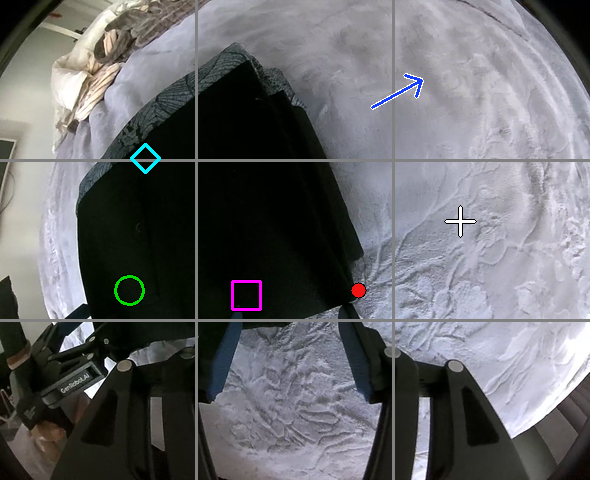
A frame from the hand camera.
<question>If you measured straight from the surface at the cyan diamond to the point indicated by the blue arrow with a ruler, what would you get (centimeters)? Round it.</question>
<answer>23 cm</answer>
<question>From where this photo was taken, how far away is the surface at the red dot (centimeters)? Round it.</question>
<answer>14 cm</answer>
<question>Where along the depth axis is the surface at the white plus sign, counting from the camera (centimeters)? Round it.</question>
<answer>12 cm</answer>
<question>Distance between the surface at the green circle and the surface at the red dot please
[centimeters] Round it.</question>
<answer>19 cm</answer>
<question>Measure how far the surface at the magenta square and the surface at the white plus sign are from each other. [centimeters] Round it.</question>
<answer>15 cm</answer>
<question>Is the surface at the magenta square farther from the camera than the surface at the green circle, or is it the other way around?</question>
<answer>the surface at the green circle</answer>
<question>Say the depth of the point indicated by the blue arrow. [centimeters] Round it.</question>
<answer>12 cm</answer>
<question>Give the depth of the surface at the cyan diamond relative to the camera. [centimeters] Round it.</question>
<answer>14 cm</answer>
